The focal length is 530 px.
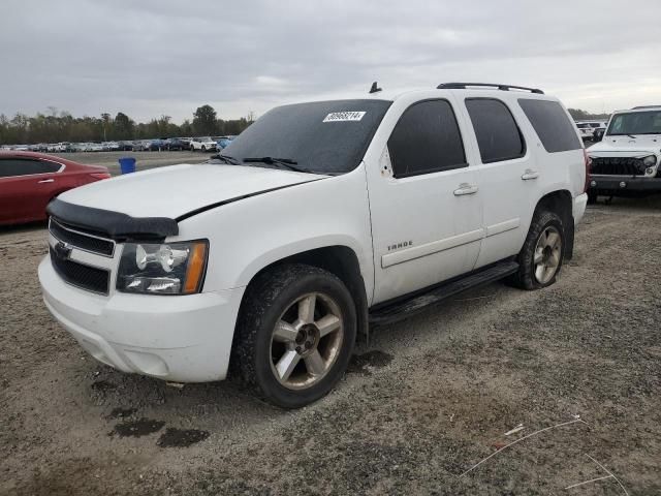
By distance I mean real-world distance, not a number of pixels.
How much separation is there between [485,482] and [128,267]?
197 centimetres

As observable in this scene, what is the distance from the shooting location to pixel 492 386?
3.35 metres

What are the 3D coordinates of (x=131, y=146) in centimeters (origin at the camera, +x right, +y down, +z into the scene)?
(-2646, -1354, 7112)

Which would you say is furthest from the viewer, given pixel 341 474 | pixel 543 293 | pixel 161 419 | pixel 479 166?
pixel 543 293

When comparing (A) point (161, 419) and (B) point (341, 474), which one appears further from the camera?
(A) point (161, 419)

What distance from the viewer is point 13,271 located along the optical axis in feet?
20.2

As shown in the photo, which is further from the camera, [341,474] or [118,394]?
[118,394]

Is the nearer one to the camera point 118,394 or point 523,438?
point 523,438

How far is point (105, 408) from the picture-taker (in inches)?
126

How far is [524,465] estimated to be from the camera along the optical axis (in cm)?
258

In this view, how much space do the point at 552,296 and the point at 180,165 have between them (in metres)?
3.56

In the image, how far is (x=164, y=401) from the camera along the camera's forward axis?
3.27 m

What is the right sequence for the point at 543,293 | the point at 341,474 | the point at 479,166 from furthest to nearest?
the point at 543,293 → the point at 479,166 → the point at 341,474

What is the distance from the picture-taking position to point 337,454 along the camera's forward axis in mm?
2699

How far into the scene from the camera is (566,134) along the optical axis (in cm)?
533

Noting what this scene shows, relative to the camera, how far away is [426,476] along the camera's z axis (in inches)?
98.9

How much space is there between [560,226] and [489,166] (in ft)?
4.91

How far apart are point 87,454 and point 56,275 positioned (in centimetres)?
104

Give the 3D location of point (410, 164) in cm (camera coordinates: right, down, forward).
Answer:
(54, -56, 360)

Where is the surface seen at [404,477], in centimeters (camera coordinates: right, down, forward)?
(35, 108, 251)

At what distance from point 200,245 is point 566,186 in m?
3.95

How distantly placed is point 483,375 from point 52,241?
2823mm

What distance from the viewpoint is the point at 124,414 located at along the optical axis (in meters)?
3.13
